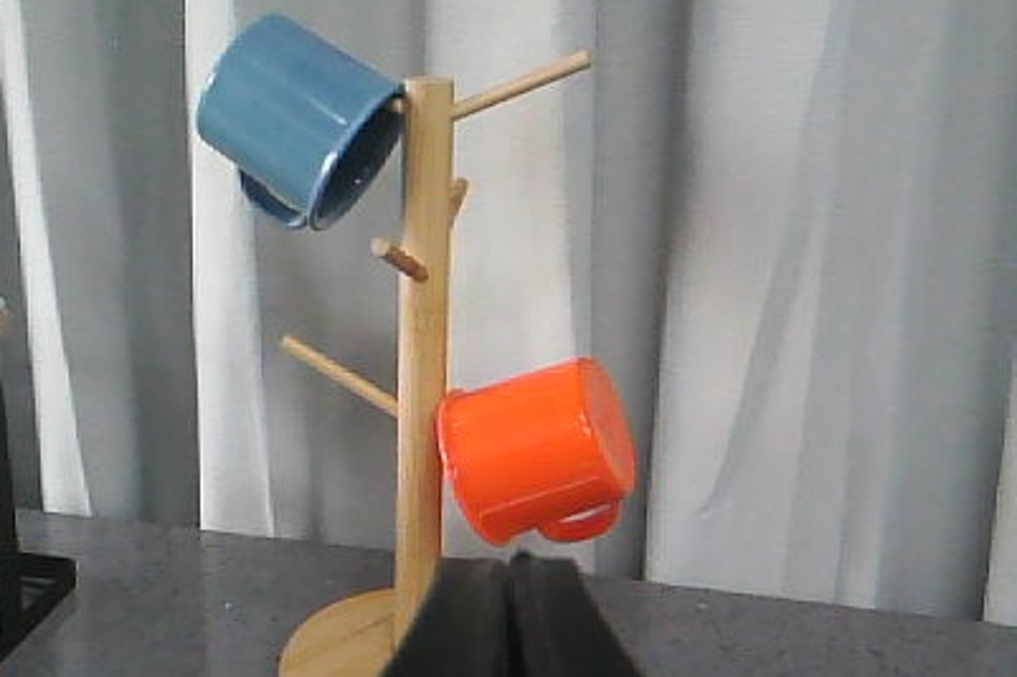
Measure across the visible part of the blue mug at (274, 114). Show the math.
True span ~ 8.1 cm
Opposite edges: (212, 77), (375, 174)
Apparent span = sqrt((375 - 212)**2 + (174 - 77)**2) = 190 px
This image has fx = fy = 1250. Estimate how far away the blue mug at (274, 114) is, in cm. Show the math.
Depth = focal length * true span / apparent span = 1250 * 8.1 / 190 = 53.3 cm
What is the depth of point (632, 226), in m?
0.670
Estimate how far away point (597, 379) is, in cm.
56.9
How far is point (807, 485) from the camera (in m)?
0.677
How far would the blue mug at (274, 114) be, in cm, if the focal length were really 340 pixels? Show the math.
Depth = focal length * true span / apparent span = 340 * 8.1 / 190 = 14.5 cm
